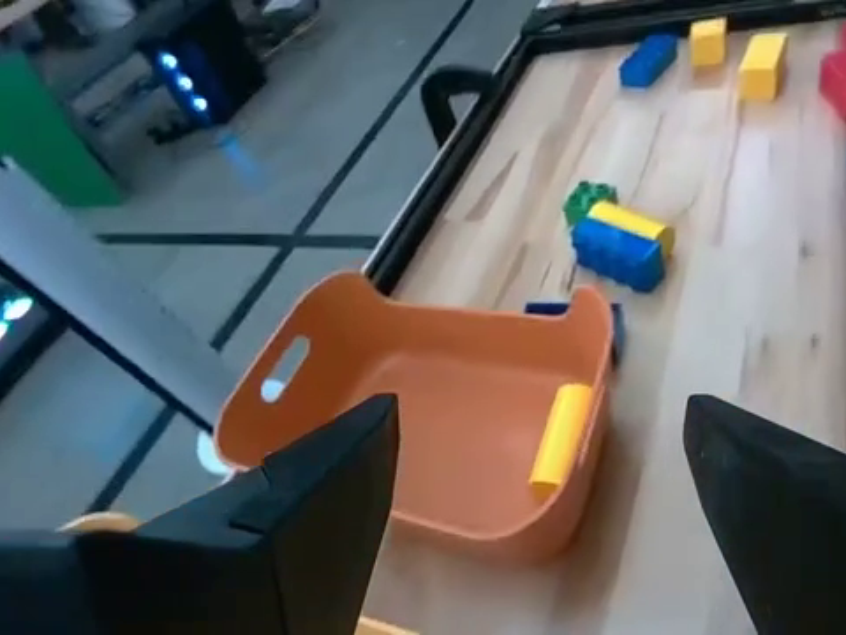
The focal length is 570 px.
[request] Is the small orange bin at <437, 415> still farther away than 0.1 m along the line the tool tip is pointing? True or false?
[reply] True
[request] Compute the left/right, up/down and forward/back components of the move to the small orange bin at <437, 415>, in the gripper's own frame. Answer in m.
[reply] Left 0.048 m, down 0.128 m, forward 0.233 m
